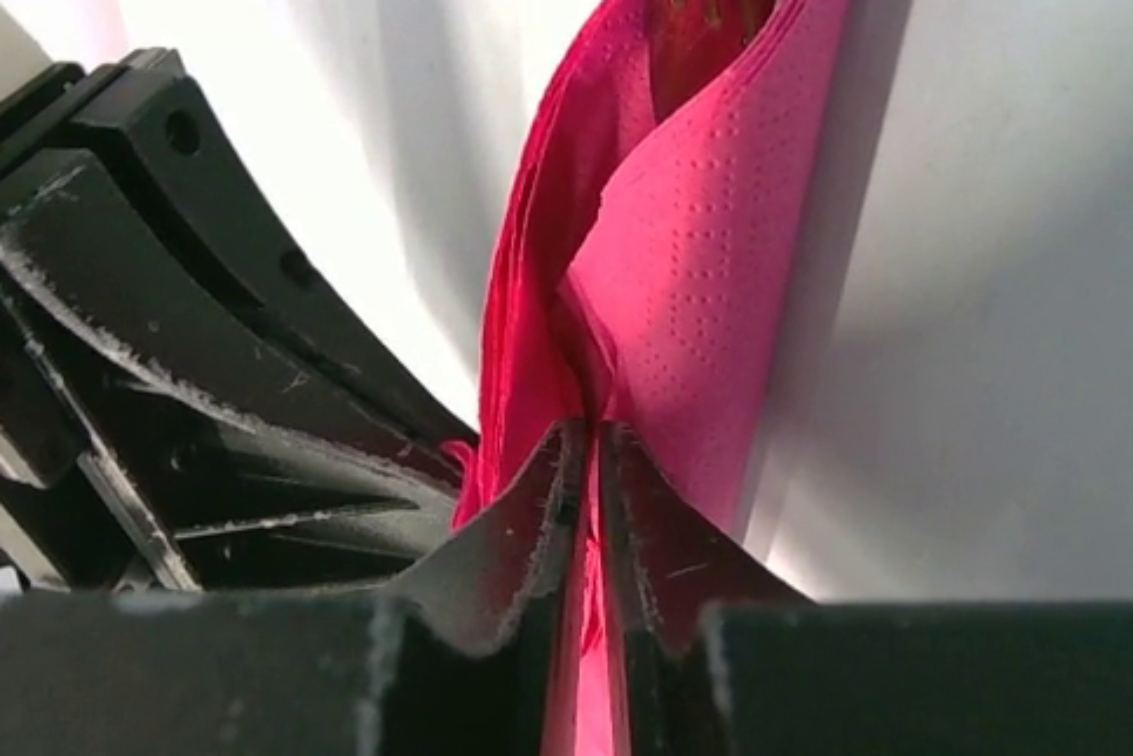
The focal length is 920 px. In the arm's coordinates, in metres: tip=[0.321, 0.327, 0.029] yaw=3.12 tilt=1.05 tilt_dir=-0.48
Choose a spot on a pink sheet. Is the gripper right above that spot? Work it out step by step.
Pink sheet: pixel (648, 238)
Spot straight below the gripper: (672, 406)
Gap right in the picture ≈ 0.017 m, ignoring height (the point only appears left of the landing spot because of the viewpoint)
Gap up in the picture ≈ 0.041 m
Picture right, in the arm's axes = (cos(yaw), sin(yaw)) = (cos(3.12), sin(3.12)) = (-1.000, 0.022)
Picture up, in the arm's axes = (-sin(yaw), cos(yaw)) = (-0.022, -1.000)
Move = gap right × picture right + gap up × picture up = 0.017 × (-1.000, 0.022) + 0.041 × (-0.022, -1.000) = (-0.018, -0.041) m
Goal = tip + move = (0.321, 0.327) + (-0.018, -0.041) = (0.303, 0.286) m
Length of the move = √((-0.018)² + (-0.041)²) = 0.045 m
Lined up (within 0.02 m)? 0.045 ≥ 0.02, so no
